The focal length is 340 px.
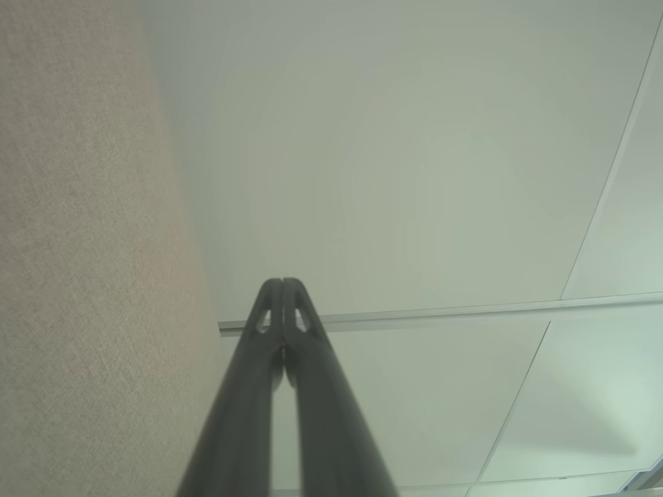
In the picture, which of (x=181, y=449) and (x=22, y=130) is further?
(x=181, y=449)

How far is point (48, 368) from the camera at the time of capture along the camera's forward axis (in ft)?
0.504

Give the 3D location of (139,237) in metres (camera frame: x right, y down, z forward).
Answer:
(-0.157, -0.009, 0.260)

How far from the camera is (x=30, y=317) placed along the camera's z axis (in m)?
0.145

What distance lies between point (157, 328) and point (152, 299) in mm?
27

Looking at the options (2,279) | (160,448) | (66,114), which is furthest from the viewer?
(160,448)

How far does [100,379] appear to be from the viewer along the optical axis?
193 mm

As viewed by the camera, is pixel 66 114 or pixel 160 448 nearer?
pixel 66 114

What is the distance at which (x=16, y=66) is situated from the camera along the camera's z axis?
5.67 inches

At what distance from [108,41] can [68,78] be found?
0.248 ft

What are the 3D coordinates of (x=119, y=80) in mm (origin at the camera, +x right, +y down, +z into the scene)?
(-167, -134, 251)

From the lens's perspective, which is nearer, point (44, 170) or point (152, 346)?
point (44, 170)

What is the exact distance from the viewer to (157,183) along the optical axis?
0.310 m

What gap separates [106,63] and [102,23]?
30mm

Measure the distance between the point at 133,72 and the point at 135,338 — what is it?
0.749 ft

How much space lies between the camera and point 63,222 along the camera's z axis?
17.0 centimetres

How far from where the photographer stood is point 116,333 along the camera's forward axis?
8.42 inches

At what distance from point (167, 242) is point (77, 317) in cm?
15.3

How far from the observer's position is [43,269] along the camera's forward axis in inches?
6.08

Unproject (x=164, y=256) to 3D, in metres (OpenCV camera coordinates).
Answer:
(-0.162, 0.008, 0.312)

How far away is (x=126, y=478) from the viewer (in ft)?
0.689

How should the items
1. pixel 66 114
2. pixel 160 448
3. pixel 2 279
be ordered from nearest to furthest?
pixel 2 279 → pixel 66 114 → pixel 160 448

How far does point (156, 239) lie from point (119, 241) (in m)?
0.067
